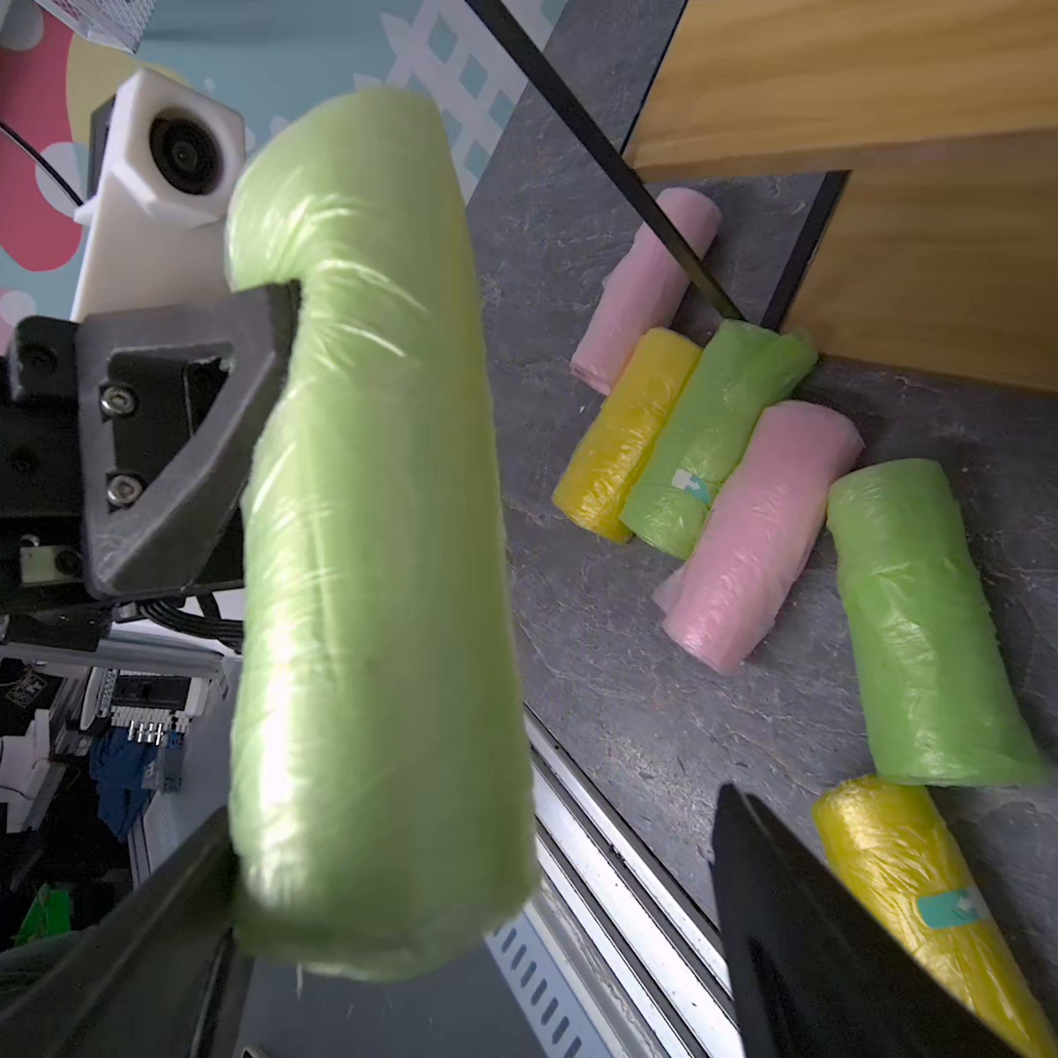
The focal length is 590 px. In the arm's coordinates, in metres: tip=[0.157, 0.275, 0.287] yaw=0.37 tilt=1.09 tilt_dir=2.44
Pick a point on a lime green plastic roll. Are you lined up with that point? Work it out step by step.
Lime green plastic roll: pixel (380, 751)
Where the gripper would land if it went straight down: (485, 849)
Offset right in the image ≈ 0.009 m (measured in the arm's xy plane; from this camera angle, the point appears left of the landing spot)
Offset up in the image ≈ 0.012 m
Image right, in the arm's axes = (cos(yaw), sin(yaw)) = (cos(0.37), sin(0.37)) = (0.932, 0.362)
Image up, in the arm's axes = (-sin(yaw), cos(yaw)) = (-0.362, 0.932)
Move = offset right * image right + offset up * image up = 0.009 * (0.932, 0.362) + 0.012 * (-0.362, 0.932) = (0.004, 0.014) m
Target = tip + move = (0.157, 0.275) + (0.004, 0.014) = (0.161, 0.289) m
Distance to move = sqrt(0.004^2 + 0.014^2) = 0.015 m
Lined up (within 0.02 m)? 0.015 < 0.02, so yes
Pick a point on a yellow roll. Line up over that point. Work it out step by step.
Yellow roll: pixel (609, 457)
Where the gripper would land if it went straight down: (485, 849)
Offset right in the image ≈ -0.100 m (measured in the arm's xy plane; from this camera angle, the point appears right of the landing spot)
Offset up in the image ≈ 0.205 m
Image right, in the arm's axes = (cos(yaw), sin(yaw)) = (cos(0.37), sin(0.37)) = (0.932, 0.362)
Image up, in the arm's axes = (-sin(yaw), cos(yaw)) = (-0.362, 0.932)
Move = offset right * image right + offset up * image up = -0.100 * (0.932, 0.362) + 0.205 * (-0.362, 0.932) = (-0.167, 0.155) m
Target = tip + move = (0.157, 0.275) + (-0.167, 0.155) = (-0.010, 0.430) m
Distance to move = sqrt((-0.167)^2 + 0.155^2) = 0.228 m
Lined up already (within 0.02 m)? 0.228 >= 0.02, so no
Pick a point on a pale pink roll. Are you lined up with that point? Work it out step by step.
Pale pink roll: pixel (644, 284)
Where the gripper would land if it went straight down: (485, 849)
Offset right in the image ≈ -0.058 m (measured in the arm's xy plane; from this camera angle, the point appears right of the landing spot)
Offset up in the image ≈ 0.318 m
Image right, in the arm's axes = (cos(yaw), sin(yaw)) = (cos(0.37), sin(0.37)) = (0.932, 0.362)
Image up, in the arm's axes = (-sin(yaw), cos(yaw)) = (-0.362, 0.932)
Move = offset right * image right + offset up * image up = -0.058 * (0.932, 0.362) + 0.318 * (-0.362, 0.932) = (-0.169, 0.275) m
Target = tip + move = (0.157, 0.275) + (-0.169, 0.275) = (-0.012, 0.550) m
Distance to move = sqrt((-0.169)^2 + 0.275^2) = 0.323 m
Lined up (within 0.02 m)? 0.323 >= 0.02, so no
